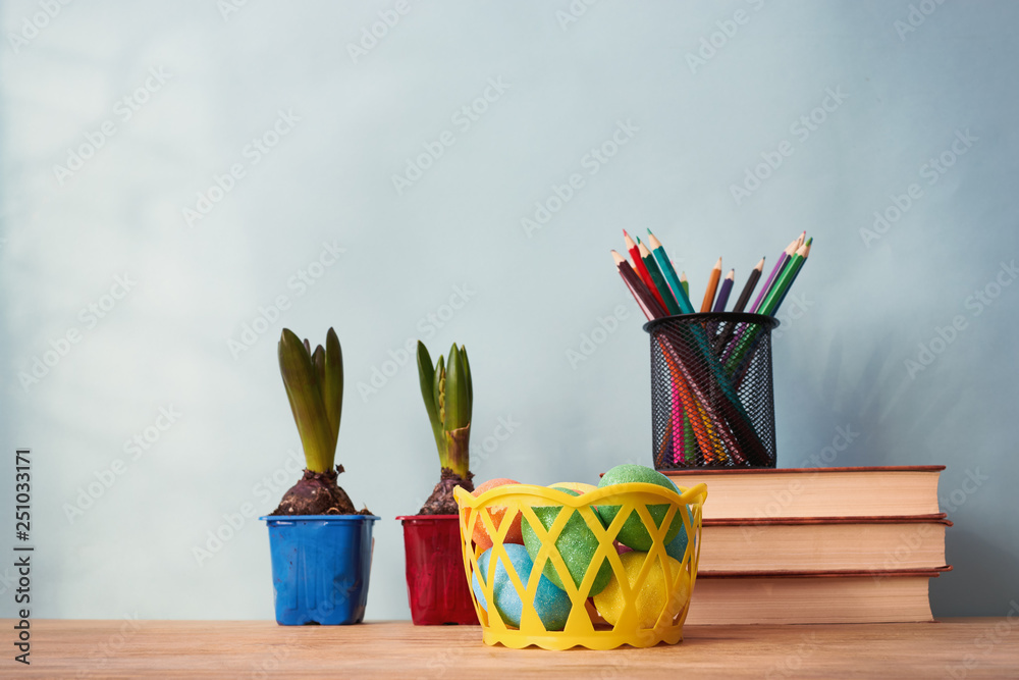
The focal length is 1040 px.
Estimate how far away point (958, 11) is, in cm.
86.3
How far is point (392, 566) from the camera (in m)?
0.817
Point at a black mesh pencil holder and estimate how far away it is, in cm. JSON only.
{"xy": [711, 391], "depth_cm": 71.2}
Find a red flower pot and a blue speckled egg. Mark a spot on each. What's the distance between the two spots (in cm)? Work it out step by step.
Red flower pot: pixel (436, 571), depth ≈ 70.8 cm
Blue speckled egg: pixel (510, 597), depth ≈ 56.7 cm
Difference in the image plane ≈ 5.3 cm
Depth difference = 70.8 - 56.7 = 14.1 cm
Total distance = sqrt(difference in the image plane^2 + depth difference^2) = sqrt(5.3^2 + 14.1^2) = 15.1 cm
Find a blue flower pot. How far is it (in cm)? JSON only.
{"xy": [320, 567], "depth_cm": 69.8}
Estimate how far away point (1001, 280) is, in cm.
82.5
